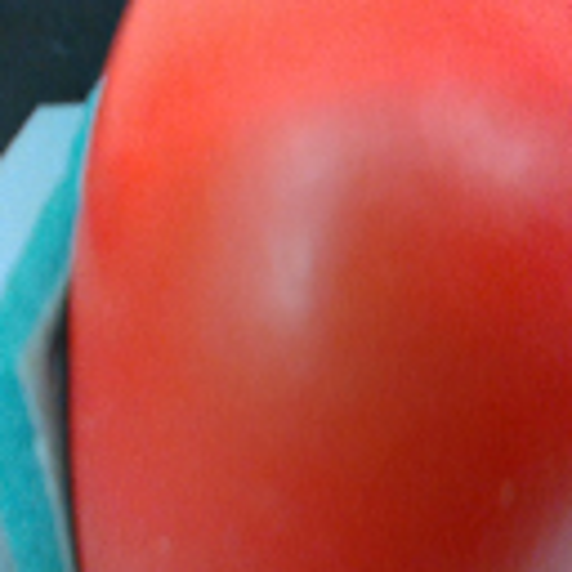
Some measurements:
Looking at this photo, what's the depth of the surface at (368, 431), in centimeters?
4.1
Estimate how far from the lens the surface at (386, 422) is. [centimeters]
4.0
